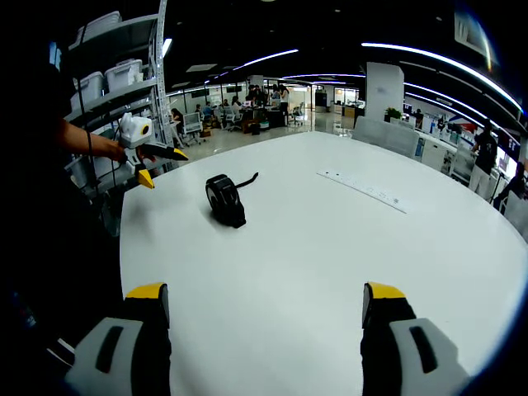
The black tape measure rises 0.082 m from the work surface.
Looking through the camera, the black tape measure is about 0.313 m away.
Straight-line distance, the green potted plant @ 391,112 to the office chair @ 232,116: 4.139 m.
